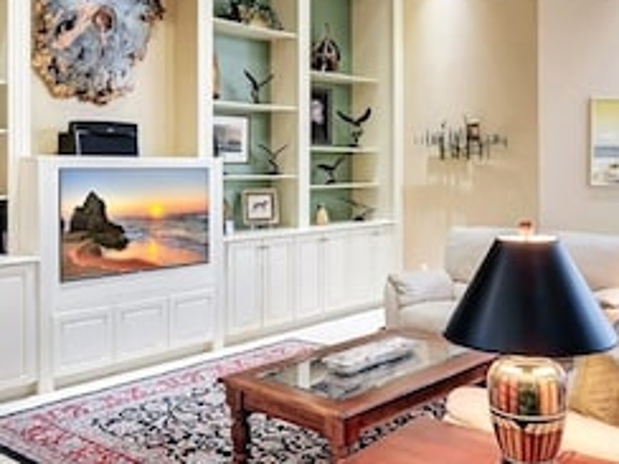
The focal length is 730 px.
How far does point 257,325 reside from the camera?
19.3 feet

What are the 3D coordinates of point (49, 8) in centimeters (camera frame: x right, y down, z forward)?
(-177, -153, 487)

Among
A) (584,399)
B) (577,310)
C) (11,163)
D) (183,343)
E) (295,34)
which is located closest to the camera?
(577,310)

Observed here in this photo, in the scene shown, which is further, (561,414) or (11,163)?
(11,163)

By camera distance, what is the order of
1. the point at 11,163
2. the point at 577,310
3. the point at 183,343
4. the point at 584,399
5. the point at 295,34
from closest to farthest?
the point at 577,310 → the point at 584,399 → the point at 11,163 → the point at 183,343 → the point at 295,34

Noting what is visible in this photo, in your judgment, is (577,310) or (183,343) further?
(183,343)

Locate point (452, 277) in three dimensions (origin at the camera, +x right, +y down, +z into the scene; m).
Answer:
(1.02, 0.31, 5.16)

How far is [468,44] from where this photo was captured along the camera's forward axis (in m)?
6.68

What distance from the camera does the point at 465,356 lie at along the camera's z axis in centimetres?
364

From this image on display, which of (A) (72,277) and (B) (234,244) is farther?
(B) (234,244)

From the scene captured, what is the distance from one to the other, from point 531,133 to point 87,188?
12.6ft

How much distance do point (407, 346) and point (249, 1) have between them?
351 cm

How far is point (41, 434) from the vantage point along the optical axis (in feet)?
12.5

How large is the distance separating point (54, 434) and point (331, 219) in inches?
153

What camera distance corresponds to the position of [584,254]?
5063 millimetres

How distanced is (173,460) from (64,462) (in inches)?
19.8

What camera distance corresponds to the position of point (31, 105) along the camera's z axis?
486 cm

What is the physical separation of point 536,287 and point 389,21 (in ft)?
19.0

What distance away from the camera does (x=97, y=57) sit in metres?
5.14

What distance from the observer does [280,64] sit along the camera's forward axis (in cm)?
641

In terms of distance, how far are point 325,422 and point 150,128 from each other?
3374 millimetres

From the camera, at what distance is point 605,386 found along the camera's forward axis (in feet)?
7.07

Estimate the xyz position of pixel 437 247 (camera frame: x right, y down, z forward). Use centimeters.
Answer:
(126, 13, 708)
